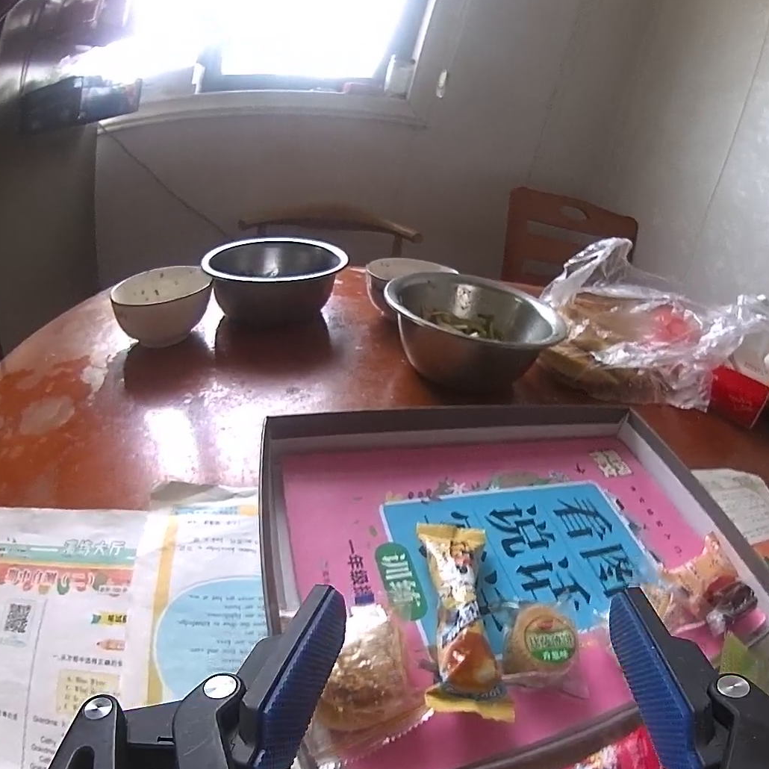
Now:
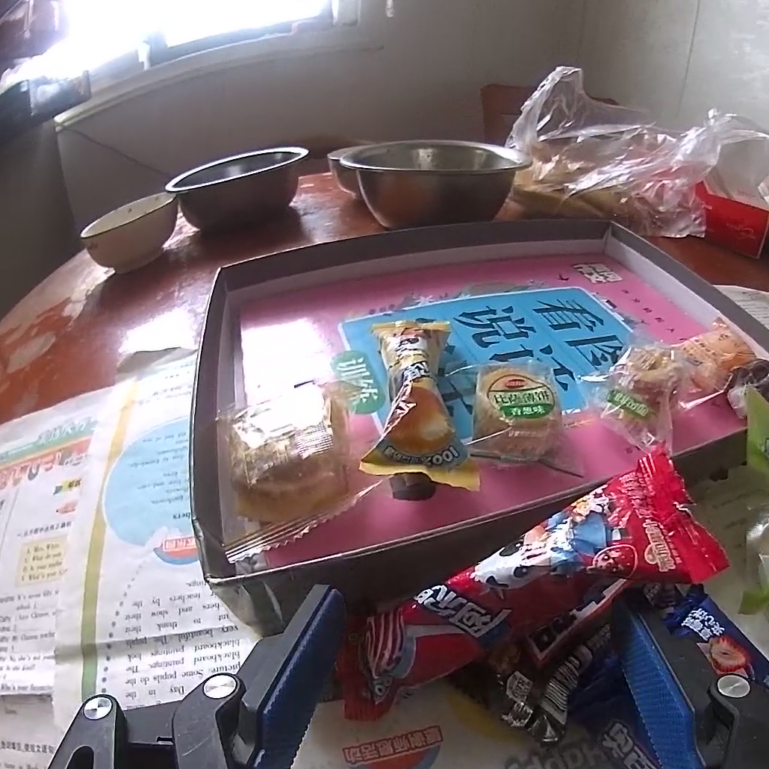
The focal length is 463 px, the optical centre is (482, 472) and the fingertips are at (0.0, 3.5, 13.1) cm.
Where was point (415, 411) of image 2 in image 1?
[470, 658]
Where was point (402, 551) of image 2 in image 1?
out of view
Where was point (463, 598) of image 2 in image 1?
out of view
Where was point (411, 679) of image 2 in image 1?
out of view
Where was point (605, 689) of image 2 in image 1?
out of view
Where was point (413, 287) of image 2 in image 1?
[447, 469]
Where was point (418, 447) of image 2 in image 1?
[471, 687]
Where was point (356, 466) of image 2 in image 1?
[420, 697]
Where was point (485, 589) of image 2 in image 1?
out of view
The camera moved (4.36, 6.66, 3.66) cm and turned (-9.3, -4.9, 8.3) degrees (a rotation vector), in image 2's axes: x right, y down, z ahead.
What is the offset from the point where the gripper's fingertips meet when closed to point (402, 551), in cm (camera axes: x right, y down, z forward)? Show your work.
Match in image 1: out of view, so can't triangulate
Depth ≈ 12.6 cm
Right of the camera = (x − centre x) × depth ÷ focal length = (402 − 482) × 12.6 ÷ 463 = -2.2 cm
Down from the camera = (y − centre y) × depth ÷ focal length = (551 − 472) × 12.6 ÷ 463 = 2.1 cm
From the fingertips = (right, down, depth) − fingertips = (-2.2, 2.1, 12.6) − (0.0, 3.5, 13.1) = (-2.2, -1.4, -0.5) cm
Between the fingers? maybe
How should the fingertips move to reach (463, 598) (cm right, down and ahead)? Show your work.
Match in image 1: out of view, so can't triangulate
Depth ≈ 11.4 cm
Right of the camera = (x − centre x) × depth ÷ focal length = (463 − 482) × 11.4 ÷ 463 = -0.5 cm
Down from the camera = (y − centre y) × depth ÷ focal length = (598 − 472) × 11.4 ÷ 463 = 3.1 cm
From the fingertips = (right, down, depth) − fingertips = (-0.5, 3.1, 11.4) − (0.0, 3.5, 13.1) = (-0.5, -0.4, -1.7) cm
Between the fingers? yes
